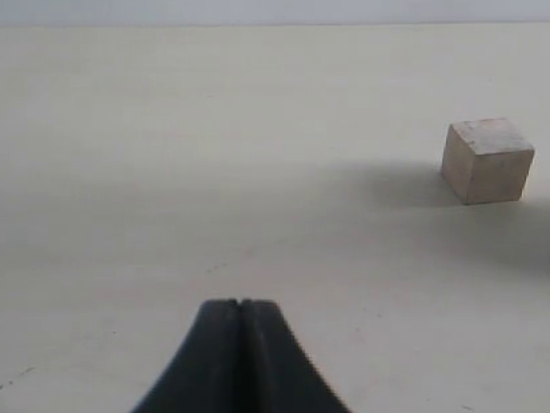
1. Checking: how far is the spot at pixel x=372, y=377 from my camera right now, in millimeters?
Depth: 328 mm.
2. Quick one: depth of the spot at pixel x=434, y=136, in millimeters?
About 501 mm.
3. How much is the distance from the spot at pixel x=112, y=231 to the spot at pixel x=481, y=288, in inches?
That's roughly 8.7 in.
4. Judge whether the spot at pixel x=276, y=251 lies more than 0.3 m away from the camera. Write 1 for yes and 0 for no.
1
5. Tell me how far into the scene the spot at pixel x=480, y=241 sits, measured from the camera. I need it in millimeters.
409 mm or so.
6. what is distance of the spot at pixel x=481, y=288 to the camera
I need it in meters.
Depth: 0.379 m.
